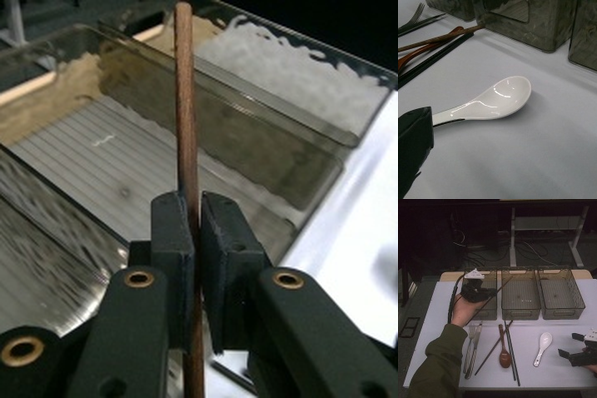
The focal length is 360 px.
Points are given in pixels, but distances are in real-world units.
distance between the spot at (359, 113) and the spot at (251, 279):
376 mm
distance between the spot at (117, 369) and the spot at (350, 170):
372 mm
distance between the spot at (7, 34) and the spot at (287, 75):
1640 mm
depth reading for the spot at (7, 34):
1572 mm
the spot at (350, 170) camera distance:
379 mm
